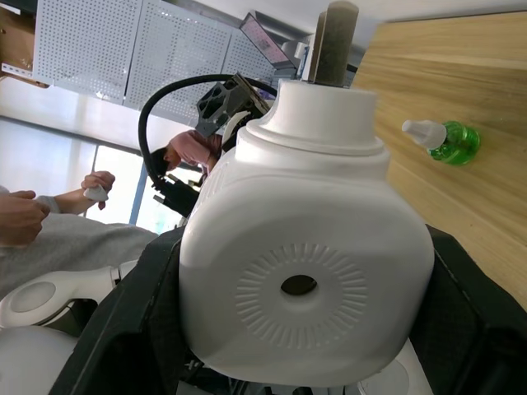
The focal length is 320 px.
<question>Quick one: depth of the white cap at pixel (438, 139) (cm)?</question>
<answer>Estimated at 31.3 cm.</answer>
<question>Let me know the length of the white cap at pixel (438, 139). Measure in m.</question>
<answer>0.040 m or so.</answer>
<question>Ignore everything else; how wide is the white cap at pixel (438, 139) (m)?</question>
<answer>Something like 0.024 m.</answer>
